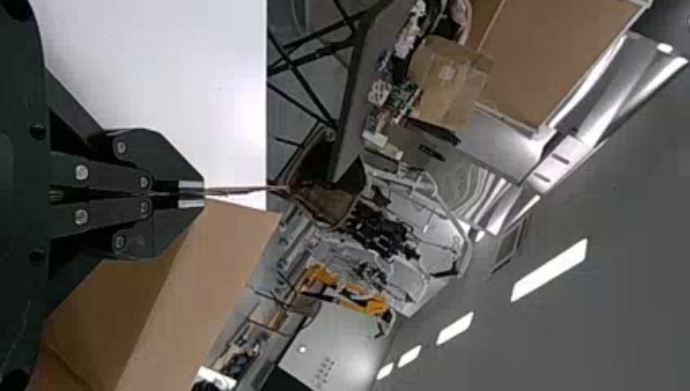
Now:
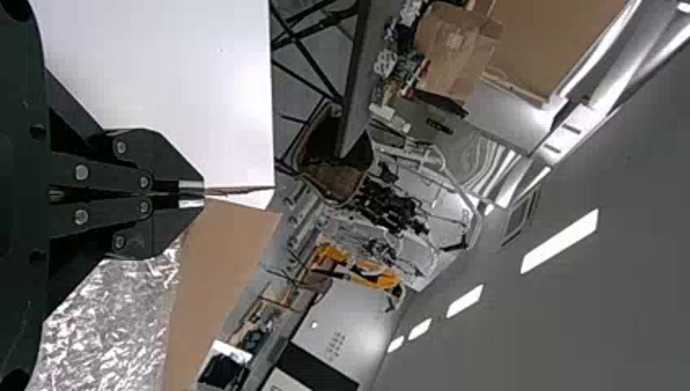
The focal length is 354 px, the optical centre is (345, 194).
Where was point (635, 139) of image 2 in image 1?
[621, 171]
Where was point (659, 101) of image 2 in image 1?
[643, 136]
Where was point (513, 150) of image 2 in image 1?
[504, 178]
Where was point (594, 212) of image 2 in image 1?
[583, 241]
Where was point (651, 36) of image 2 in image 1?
[634, 75]
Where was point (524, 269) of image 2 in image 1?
[514, 297]
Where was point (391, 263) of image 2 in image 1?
[381, 287]
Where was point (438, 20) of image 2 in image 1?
[432, 53]
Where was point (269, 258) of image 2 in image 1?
[257, 280]
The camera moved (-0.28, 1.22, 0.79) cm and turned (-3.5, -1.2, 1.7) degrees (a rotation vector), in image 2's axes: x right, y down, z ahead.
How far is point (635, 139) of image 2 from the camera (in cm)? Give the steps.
In image 1: (621, 171)
Lens distortion: small
With the camera's turn undone = (621, 171) rotated by (3.5, 1.2, -1.7) degrees = (634, 140)
Parallax in x = 634 - 635 = -1 px, too small to triangulate
Depth ≈ 333.8 cm
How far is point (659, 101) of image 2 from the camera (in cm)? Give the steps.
In image 1: (643, 136)
Lens distortion: small
With the camera's turn undone = (643, 136) rotated by (3.5, 1.2, -1.7) degrees = (658, 103)
Parallax in y = 103 - 101 = 2 px, too small to triangulate
Depth ≈ 328.7 cm
